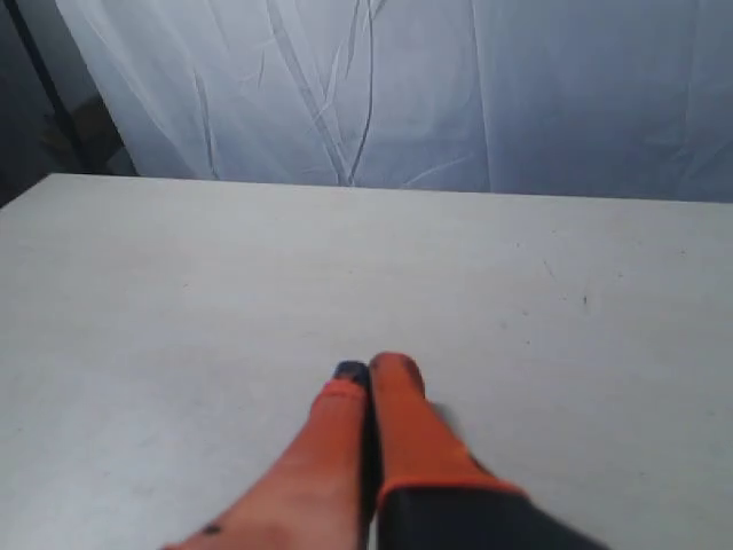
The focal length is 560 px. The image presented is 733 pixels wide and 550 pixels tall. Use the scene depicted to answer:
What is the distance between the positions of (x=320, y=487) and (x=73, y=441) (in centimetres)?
55.5

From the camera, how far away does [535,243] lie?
644mm

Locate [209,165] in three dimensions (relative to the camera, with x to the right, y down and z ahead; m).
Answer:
(-0.308, -0.170, 1.118)

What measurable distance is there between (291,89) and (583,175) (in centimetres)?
48.1

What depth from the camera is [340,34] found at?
841 mm

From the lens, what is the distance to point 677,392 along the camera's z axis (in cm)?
45.9

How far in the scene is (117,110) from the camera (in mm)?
1123

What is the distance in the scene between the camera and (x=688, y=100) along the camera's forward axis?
69.4 cm

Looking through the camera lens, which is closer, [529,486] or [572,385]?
[529,486]

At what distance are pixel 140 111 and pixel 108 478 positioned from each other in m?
0.789

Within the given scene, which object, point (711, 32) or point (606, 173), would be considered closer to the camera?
point (711, 32)

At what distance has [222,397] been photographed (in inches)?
21.45

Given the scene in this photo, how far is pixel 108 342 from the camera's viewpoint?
64.3 centimetres

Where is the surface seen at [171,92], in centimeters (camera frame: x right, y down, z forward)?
(-35.5, -29.2, 104.2)

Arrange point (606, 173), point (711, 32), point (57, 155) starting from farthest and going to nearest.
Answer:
point (57, 155)
point (606, 173)
point (711, 32)

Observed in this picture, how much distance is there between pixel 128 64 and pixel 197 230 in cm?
42.8

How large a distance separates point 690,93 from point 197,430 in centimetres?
67.2

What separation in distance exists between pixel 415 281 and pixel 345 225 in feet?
0.524

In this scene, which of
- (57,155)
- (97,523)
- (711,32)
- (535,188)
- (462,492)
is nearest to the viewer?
(462,492)

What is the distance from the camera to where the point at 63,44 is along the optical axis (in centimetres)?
102.4

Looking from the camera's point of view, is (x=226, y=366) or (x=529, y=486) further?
(x=226, y=366)

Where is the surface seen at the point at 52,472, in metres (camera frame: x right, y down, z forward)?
(-0.280, 0.198, 0.510)

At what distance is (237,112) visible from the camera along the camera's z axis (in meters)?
1.016
